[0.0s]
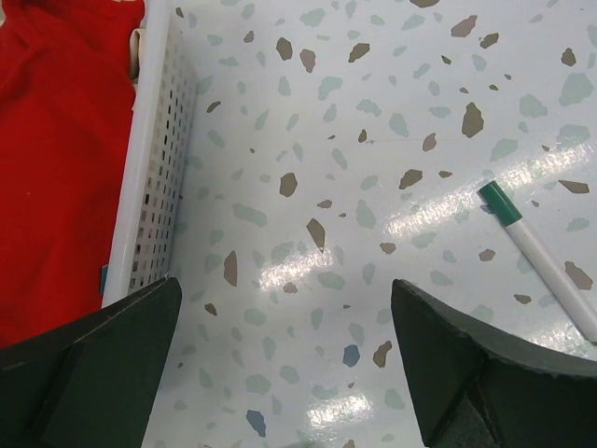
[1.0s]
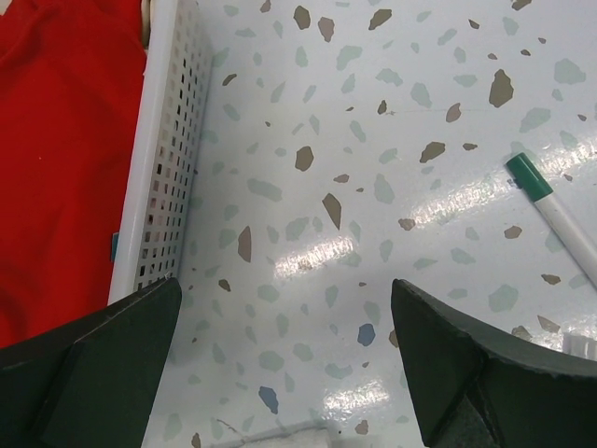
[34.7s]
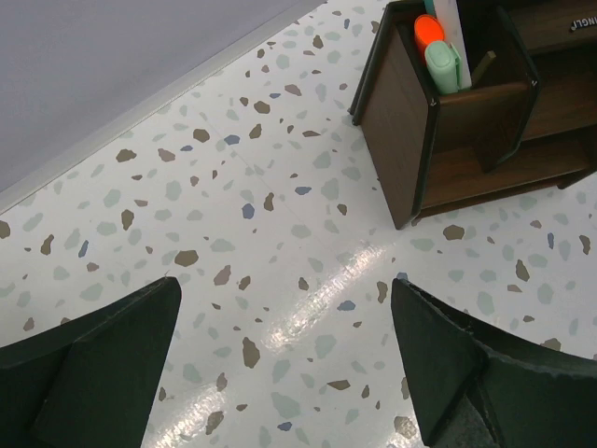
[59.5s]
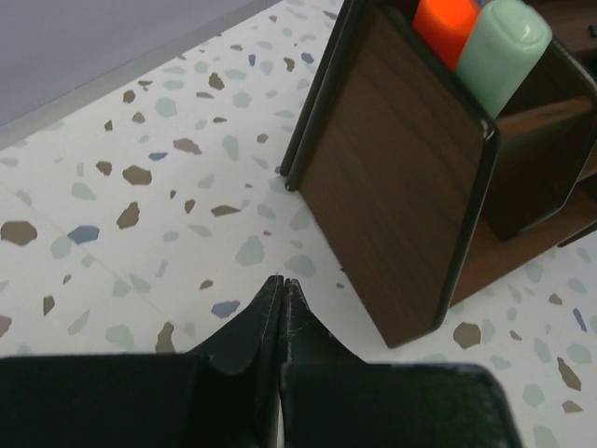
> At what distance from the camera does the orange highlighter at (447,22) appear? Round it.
0.12m
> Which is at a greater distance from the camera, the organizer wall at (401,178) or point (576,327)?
point (576,327)
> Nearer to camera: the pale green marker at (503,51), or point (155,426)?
point (155,426)
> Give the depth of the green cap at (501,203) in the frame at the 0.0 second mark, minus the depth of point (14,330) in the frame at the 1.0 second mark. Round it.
0.07m
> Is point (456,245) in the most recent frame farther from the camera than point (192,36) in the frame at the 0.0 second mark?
no
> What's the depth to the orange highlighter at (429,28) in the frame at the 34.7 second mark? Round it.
0.24m
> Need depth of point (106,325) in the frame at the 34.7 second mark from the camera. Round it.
0.09m
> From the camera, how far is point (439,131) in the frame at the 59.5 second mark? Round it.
0.13m
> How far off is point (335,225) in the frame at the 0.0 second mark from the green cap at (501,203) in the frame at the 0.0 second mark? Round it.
0.11m
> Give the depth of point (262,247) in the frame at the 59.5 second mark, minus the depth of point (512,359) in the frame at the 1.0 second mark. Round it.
0.16m
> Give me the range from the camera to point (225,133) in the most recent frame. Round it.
0.27m
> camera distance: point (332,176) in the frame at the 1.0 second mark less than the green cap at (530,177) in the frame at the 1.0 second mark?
no
